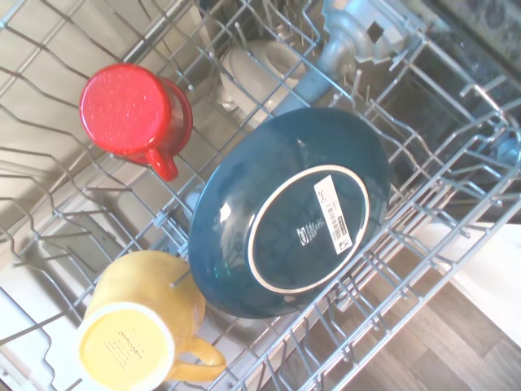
The physical width of the dark blue bowl at x=291, y=211 comes out to 20 cm.
Between the red mug at x=135, y=112 and the dark blue bowl at x=291, y=211, the distance is 16 cm.
